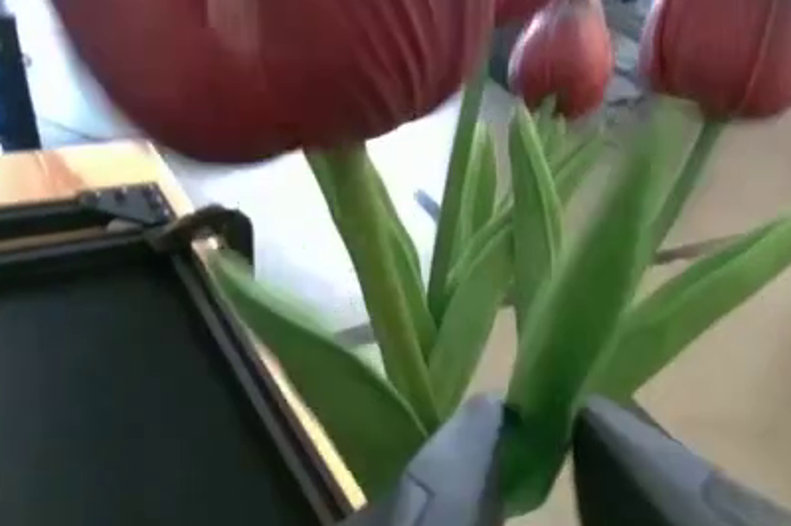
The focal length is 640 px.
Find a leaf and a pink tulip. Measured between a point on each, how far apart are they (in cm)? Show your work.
Leaf: pixel (722, 279), depth ≈ 13.0 cm
Pink tulip: pixel (732, 26), depth ≈ 11.8 cm
Gap across the image ≈ 4.6 cm
Depth gap = 13.0 − 11.8 = 1.2 cm
Total distance = √(gap across the image² + depth gap²) = √(4.6² + 1.2²) = 4.8 cm
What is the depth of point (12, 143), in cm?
172.5
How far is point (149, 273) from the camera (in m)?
0.48
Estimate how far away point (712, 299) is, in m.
0.13
